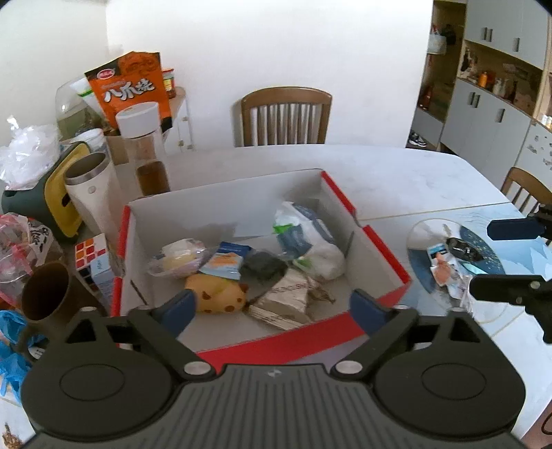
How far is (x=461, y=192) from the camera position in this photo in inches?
21.13

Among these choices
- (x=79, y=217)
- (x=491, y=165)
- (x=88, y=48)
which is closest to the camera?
(x=79, y=217)

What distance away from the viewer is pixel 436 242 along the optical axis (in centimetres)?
40.9

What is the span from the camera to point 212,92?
3.386 ft

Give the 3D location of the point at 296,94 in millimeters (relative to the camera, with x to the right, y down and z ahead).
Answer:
(101, -610, 1049)

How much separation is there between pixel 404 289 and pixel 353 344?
0.327 feet

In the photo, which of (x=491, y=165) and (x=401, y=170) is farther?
(x=491, y=165)

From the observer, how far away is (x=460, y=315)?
0.247ft

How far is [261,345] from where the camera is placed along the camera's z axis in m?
0.190

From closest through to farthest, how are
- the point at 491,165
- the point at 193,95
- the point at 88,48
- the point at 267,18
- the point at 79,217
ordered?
1. the point at 79,217
2. the point at 88,48
3. the point at 267,18
4. the point at 193,95
5. the point at 491,165

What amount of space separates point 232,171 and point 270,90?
658 millimetres

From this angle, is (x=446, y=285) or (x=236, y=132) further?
(x=236, y=132)

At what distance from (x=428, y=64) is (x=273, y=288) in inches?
129.35

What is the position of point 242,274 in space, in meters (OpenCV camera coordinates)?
(-0.040, 0.056, 0.326)

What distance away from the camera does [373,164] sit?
59.6 centimetres

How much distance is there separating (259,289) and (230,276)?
4.5cm

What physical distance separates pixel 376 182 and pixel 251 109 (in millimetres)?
706

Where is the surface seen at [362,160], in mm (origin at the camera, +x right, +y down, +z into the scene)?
(224, -177, 610)

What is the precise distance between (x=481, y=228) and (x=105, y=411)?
2.113 ft

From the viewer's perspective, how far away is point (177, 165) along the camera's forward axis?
0.569m

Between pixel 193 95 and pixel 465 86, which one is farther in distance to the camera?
pixel 465 86

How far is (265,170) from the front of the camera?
554mm

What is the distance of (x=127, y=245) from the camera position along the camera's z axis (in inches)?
10.07
